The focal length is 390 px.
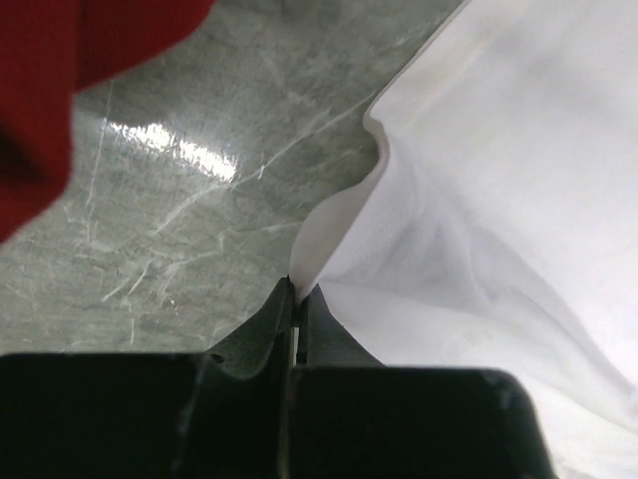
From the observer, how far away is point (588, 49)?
172 millimetres

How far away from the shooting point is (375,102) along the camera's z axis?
0.180 meters

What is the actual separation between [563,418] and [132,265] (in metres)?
0.305

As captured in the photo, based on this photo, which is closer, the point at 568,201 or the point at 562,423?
the point at 568,201

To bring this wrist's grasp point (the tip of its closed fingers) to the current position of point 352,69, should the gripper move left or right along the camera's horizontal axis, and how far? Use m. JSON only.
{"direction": "right", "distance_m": 0.021}

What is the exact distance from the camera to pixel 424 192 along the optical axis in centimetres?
19.4

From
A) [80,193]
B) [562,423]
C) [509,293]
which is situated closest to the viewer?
[80,193]

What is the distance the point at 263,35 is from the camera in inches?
6.48

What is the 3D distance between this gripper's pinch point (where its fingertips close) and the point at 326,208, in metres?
0.064

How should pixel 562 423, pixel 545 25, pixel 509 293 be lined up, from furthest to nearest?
pixel 562 423 > pixel 509 293 > pixel 545 25

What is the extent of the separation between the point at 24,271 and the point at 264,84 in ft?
0.548

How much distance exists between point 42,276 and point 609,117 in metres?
0.305

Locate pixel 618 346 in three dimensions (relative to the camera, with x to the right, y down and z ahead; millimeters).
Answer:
(191, 66, 245)

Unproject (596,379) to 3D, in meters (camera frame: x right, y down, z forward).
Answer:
(0.184, 0.091, 0.255)

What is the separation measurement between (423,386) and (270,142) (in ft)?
0.550

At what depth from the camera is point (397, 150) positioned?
0.615ft

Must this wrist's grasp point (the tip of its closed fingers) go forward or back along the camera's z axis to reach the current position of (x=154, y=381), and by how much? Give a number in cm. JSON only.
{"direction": "back", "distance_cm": 11.6}

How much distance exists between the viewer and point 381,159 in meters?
0.191

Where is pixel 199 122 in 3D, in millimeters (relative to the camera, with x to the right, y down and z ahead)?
(-54, -55, 180)

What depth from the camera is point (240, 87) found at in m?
0.174

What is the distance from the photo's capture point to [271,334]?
0.300 feet

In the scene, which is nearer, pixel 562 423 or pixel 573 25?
pixel 573 25

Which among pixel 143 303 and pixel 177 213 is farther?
pixel 143 303

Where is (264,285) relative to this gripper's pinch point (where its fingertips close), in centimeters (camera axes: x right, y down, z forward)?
(-2.5, 0.7, 7.5)

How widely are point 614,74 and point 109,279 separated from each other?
0.274 meters

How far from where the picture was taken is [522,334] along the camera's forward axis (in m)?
0.237

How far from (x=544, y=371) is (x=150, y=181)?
0.870ft
